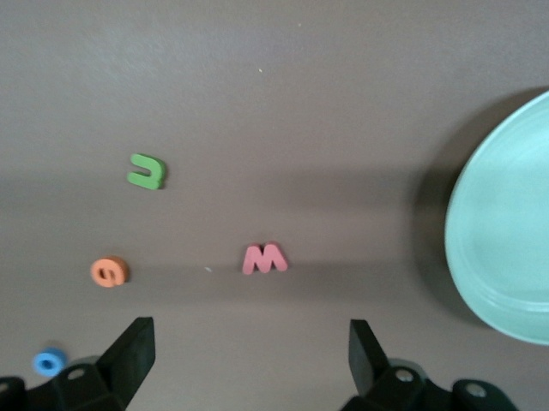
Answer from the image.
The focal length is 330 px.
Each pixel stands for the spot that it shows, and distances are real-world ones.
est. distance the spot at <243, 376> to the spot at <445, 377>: 18.3 centimetres.
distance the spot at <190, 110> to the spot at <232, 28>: 6.4 centimetres.
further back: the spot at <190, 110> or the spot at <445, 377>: The spot at <445, 377>.
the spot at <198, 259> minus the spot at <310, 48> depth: 4.2 centimetres.
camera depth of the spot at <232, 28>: 22.9 centimetres.
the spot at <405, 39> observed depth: 22.8 centimetres.
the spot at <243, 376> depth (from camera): 30.2 centimetres.
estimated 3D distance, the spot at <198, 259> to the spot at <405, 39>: 22.6 centimetres.
